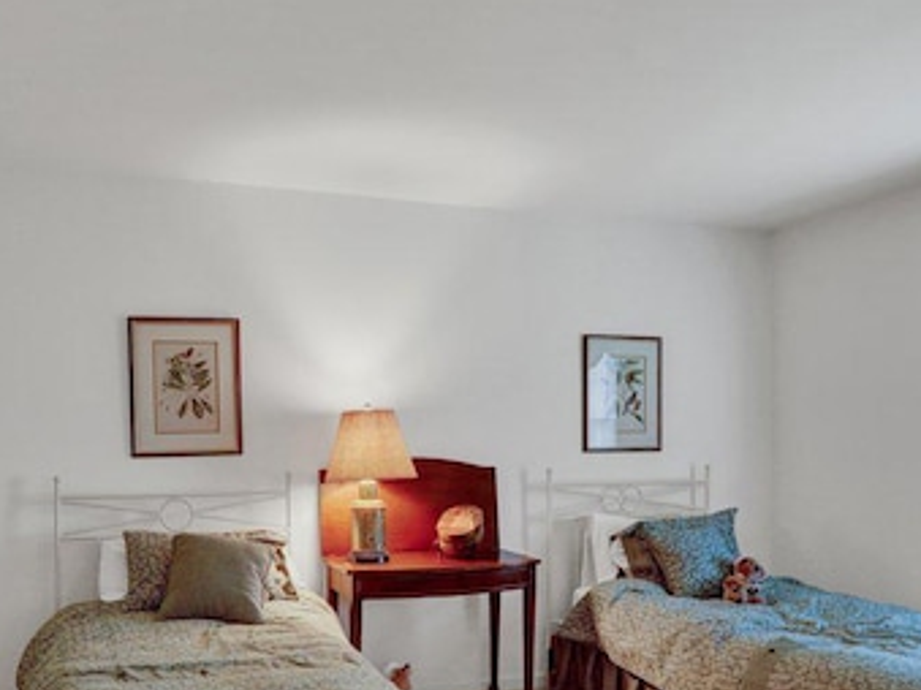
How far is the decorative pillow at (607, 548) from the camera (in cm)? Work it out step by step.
Opposite edges: (603, 512), (603, 582)
True size: about 36.5 cm
Apparent size = 582 - 512 = 70 px
Focal length: about 840 px
Depth = focal length * true size / apparent size = 840 * 36.5 / 70 = 438.0 cm
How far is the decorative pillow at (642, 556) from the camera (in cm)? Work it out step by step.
Opposite edges: (636, 525), (665, 588)
True size: about 34.3 cm
Apparent size = sqrt((665 - 636)^2 + (588 - 525)^2) = 69 px
Depth = focal length * true size / apparent size = 840 * 34.3 / 69 = 417.6 cm
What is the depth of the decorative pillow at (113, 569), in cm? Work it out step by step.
Opposite edges: (113, 538), (113, 602)
True size: about 27.2 cm
Apparent size = 602 - 538 = 64 px
Depth = focal length * true size / apparent size = 840 * 27.2 / 64 = 357.0 cm
